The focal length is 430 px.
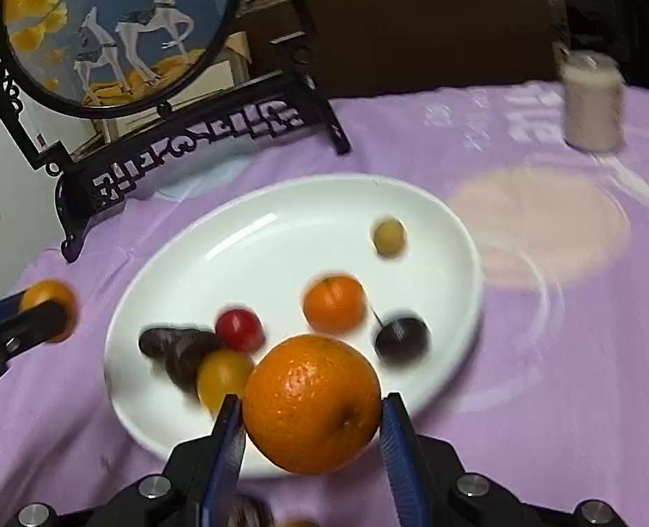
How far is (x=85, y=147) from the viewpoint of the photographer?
4.401 feet

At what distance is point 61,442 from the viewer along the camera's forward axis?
0.255 m

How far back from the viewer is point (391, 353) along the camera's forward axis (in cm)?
22.0

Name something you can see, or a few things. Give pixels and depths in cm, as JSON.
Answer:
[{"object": "firm orange", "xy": [312, 403], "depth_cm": 10.2}]

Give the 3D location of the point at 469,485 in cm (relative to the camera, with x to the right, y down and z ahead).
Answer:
(2.9, 4.4, 7.3)

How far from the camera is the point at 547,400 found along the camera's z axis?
19.0 centimetres

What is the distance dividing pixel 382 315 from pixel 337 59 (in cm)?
101.1

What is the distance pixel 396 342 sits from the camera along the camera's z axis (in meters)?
0.217

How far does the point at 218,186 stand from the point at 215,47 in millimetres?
171

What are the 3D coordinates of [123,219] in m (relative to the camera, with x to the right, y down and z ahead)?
(-0.255, -0.059, 0.499)

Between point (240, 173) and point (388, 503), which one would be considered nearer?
point (388, 503)

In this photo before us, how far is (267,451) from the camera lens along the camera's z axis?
10.5cm

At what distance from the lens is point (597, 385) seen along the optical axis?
0.185m

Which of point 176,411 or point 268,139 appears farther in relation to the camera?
point 268,139

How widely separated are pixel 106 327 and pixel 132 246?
129mm

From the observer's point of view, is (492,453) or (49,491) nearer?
(492,453)

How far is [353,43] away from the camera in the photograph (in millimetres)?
1039

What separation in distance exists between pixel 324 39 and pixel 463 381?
1082mm
